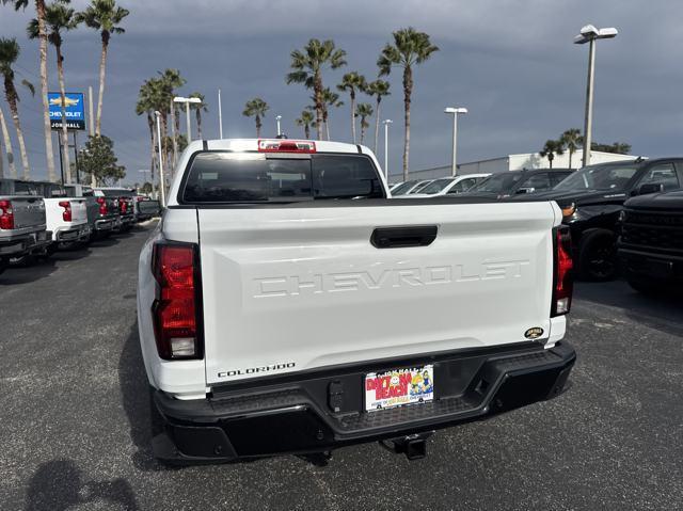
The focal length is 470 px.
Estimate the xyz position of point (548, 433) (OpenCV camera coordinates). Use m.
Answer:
(1.39, 1.20, 3.17)

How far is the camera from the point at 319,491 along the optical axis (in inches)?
101

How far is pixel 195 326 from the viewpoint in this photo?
198 centimetres

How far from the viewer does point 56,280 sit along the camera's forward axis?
9086 millimetres

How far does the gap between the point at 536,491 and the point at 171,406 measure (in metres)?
1.97

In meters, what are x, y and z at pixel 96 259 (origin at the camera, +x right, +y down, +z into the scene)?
(-6.15, 0.11, 11.79)

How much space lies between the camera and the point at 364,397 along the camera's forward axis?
2.25 meters

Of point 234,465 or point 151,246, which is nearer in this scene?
point 151,246

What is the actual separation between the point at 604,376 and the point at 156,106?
50624 millimetres

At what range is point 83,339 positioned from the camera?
5.30 m

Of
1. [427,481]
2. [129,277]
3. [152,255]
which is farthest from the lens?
[129,277]

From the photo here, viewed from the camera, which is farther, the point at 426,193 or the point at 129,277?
the point at 426,193

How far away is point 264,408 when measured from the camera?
199 cm

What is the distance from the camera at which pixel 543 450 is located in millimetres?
2959

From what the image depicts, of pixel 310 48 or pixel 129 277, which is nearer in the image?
pixel 129 277

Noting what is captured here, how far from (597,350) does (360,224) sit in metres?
3.72

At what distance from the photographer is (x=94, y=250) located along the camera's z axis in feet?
45.5

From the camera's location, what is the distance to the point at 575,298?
676cm

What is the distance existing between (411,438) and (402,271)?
845mm

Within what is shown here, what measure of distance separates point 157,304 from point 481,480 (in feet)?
6.58

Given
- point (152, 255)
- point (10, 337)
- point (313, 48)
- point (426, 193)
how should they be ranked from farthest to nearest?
point (313, 48)
point (426, 193)
point (10, 337)
point (152, 255)

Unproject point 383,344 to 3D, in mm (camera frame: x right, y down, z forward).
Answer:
(204, 430, 2279)

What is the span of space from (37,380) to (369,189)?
3.41 metres
